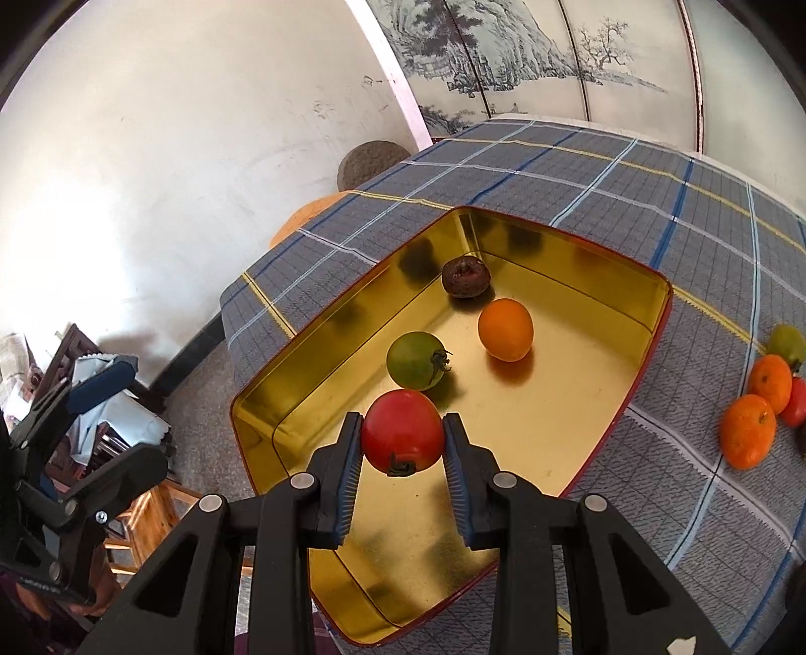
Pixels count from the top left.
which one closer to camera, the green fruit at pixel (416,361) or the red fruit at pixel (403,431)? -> The red fruit.
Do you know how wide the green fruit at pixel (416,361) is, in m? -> 0.036 m.
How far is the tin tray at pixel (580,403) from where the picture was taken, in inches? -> 6.0 in.
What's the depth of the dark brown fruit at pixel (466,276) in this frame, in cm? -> 21.6 cm.
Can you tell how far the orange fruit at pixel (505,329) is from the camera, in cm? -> 16.8 cm.
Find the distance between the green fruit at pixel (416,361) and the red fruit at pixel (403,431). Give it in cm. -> 7.6 cm.
